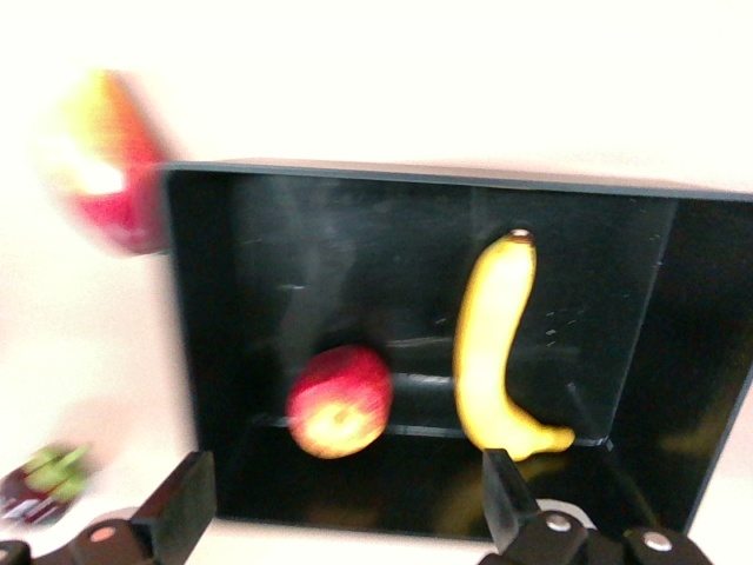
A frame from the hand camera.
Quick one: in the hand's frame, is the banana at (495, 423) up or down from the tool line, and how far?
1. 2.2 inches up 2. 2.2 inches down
2
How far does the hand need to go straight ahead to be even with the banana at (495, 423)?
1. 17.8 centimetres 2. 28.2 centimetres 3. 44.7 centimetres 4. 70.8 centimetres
1
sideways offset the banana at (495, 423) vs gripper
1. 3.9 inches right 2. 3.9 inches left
1
